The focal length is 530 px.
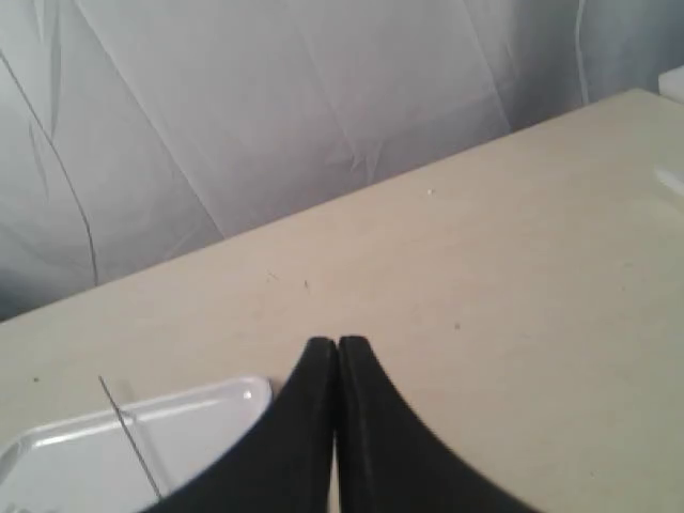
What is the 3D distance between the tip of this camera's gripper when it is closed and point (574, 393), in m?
0.26

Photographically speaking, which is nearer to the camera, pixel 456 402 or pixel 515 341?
pixel 456 402

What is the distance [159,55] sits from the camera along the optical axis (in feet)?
2.31

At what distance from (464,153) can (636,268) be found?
320 millimetres

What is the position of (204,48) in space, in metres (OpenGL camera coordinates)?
(-0.180, 0.247, -0.705)

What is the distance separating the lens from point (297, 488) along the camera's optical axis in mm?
63

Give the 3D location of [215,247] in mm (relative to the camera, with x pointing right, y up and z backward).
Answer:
(-168, -18, -708)

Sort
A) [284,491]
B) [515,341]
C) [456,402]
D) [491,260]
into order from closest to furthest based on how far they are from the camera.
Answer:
[284,491] → [456,402] → [515,341] → [491,260]

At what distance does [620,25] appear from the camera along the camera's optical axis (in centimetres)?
72.9

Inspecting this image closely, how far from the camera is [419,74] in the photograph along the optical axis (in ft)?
2.43

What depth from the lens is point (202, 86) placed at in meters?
0.73

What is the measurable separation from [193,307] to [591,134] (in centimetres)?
48.8

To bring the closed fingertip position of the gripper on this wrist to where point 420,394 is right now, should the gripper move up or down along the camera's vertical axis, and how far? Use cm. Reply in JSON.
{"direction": "down", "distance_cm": 7.9}

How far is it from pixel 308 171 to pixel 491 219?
1.137 ft

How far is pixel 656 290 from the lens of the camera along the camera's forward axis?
0.37 metres

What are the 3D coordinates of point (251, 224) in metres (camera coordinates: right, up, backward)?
(-0.140, 0.015, -0.832)

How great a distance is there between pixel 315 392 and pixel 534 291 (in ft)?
1.18

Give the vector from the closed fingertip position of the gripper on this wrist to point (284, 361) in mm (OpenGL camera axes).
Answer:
(-46, -76, -326)

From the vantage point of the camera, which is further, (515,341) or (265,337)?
(265,337)

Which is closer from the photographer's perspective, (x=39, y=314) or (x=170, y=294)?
(x=170, y=294)

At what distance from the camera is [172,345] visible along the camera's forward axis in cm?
53.3

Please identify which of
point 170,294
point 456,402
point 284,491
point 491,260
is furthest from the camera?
point 170,294

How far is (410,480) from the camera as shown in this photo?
65 mm

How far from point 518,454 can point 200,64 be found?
24.26 inches

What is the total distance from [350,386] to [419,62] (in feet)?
2.30

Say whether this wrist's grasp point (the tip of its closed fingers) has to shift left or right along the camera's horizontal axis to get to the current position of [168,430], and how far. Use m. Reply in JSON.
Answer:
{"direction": "left", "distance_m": 0.136}

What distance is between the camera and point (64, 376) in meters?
0.56
